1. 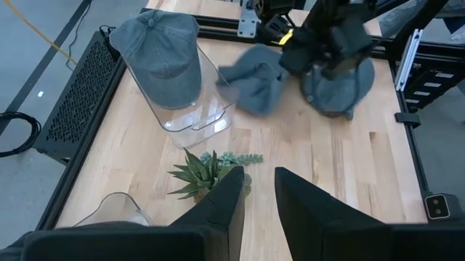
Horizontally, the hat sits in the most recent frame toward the left.
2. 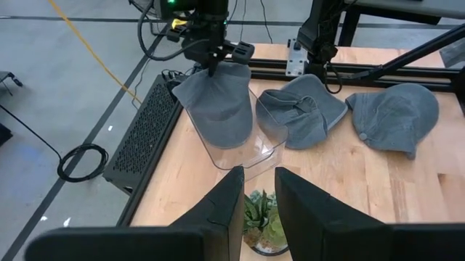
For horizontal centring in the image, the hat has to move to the left.
